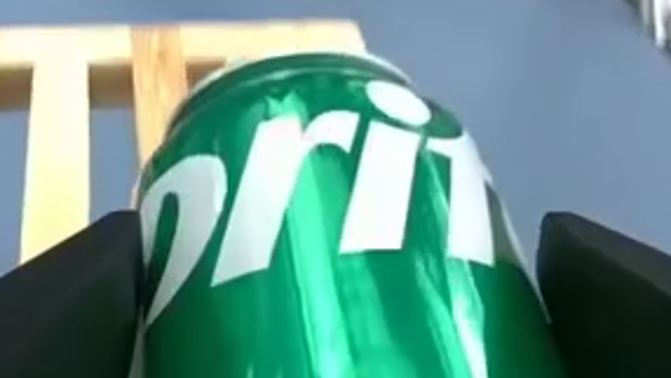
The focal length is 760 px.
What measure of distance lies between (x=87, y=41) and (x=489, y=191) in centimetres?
15.7

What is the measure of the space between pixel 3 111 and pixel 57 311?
0.17 metres

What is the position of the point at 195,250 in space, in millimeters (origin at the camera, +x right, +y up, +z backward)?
(-17, -7, -93)

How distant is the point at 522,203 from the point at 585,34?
0.20 m

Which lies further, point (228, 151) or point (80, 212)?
point (80, 212)

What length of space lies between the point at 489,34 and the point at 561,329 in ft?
1.62

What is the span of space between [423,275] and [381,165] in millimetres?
16

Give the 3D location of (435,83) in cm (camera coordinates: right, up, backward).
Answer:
(6.7, 7.2, -51.9)

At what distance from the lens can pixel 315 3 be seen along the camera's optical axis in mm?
562

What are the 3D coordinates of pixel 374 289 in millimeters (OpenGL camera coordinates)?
(4, -11, -85)

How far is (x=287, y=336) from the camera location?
8.2 centimetres

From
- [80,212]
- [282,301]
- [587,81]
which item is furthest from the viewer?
[587,81]

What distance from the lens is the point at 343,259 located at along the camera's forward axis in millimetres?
87

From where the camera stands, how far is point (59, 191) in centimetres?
18.3

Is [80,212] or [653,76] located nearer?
[80,212]

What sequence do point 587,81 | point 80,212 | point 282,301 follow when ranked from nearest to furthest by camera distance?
point 282,301 < point 80,212 < point 587,81

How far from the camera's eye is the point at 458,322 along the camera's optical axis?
0.279 feet

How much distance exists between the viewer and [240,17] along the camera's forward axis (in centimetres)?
53.3

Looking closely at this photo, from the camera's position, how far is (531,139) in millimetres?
497

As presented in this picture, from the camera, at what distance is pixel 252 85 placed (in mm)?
107

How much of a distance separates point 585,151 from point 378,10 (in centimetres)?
18.3

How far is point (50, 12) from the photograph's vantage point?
0.50 m

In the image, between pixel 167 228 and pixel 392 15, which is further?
pixel 392 15
